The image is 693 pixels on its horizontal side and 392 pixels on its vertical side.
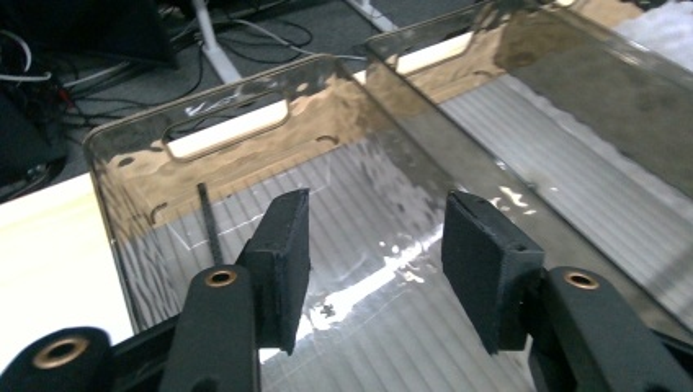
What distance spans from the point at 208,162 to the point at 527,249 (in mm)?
224

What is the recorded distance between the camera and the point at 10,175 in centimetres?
110.2

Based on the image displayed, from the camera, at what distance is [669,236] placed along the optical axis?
24.8 centimetres

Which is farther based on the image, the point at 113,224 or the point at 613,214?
the point at 613,214

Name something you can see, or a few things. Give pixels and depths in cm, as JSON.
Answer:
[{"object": "thin black stick", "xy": [208, 222], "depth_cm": 24.5}]

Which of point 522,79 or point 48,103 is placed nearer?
point 522,79

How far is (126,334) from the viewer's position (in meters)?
0.21

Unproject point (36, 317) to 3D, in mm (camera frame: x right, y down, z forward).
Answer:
(-186, 73, 212)

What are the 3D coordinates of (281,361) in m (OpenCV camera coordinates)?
(-0.036, 0.092, 0.197)

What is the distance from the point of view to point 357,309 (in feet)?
0.70

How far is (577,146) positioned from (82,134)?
149.5 centimetres

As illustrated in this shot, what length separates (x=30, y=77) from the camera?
1.07 metres

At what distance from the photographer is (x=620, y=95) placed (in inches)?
10.33

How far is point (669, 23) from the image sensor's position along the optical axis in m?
0.35

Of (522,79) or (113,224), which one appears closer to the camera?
(113,224)

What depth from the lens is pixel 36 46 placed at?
1332 millimetres

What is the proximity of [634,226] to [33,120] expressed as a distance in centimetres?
146.4

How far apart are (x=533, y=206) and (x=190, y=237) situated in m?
0.21
